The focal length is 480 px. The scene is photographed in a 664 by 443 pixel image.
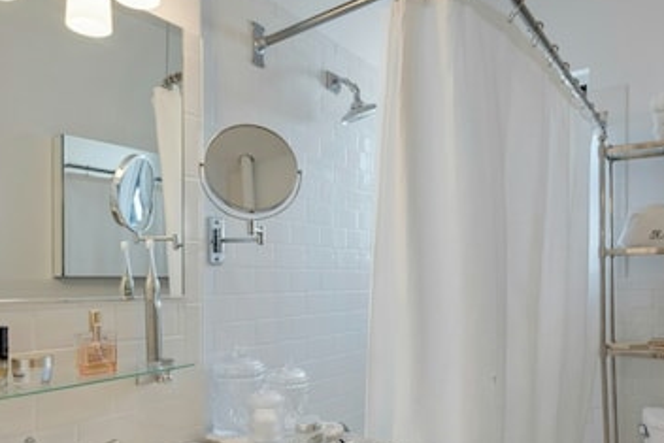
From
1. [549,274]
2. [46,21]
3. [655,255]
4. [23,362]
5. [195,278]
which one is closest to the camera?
[23,362]

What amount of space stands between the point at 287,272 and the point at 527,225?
2.58 ft

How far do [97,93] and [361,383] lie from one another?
142 centimetres

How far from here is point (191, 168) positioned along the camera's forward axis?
1327 millimetres

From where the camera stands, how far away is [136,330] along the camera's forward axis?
3.74 feet

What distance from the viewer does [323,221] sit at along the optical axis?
5.97 feet

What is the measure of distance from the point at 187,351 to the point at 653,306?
191 cm

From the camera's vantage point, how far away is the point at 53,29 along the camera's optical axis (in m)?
1.09

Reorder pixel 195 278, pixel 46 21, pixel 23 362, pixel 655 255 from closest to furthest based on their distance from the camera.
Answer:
pixel 23 362 < pixel 46 21 < pixel 195 278 < pixel 655 255

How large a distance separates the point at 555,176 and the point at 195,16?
1.23m

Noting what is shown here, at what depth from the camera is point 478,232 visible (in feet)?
3.68

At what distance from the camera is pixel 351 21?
2.05 m

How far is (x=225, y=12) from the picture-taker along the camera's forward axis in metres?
1.53

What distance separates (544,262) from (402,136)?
0.79 m

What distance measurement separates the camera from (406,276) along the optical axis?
1.12 metres

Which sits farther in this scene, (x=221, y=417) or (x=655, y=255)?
(x=655, y=255)

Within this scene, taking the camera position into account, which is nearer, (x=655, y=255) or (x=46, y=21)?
(x=46, y=21)

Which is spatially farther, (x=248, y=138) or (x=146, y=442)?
(x=248, y=138)

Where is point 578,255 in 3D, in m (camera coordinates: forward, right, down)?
(1.77, 0.93, 0.14)

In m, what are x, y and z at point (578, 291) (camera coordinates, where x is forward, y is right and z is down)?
(1.74, 0.92, 0.27)

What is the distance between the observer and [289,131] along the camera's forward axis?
1.71 metres

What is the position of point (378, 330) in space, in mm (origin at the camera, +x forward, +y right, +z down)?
(1167, 117, 278)

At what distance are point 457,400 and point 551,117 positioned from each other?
1.03 m
